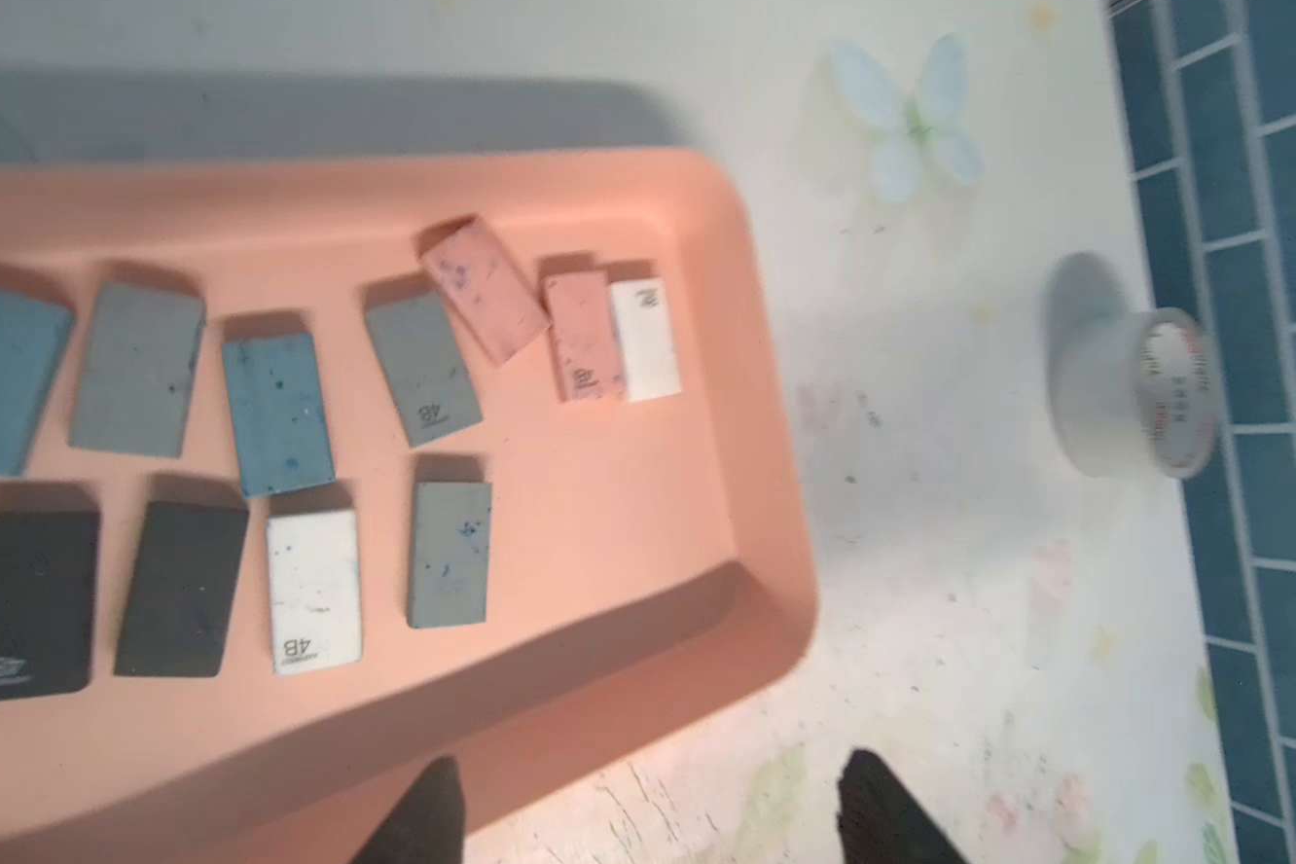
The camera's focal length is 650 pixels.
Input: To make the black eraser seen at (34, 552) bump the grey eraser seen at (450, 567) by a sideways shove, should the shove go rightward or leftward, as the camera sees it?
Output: Rightward
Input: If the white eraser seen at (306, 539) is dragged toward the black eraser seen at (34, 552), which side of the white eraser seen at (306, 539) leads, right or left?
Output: Left
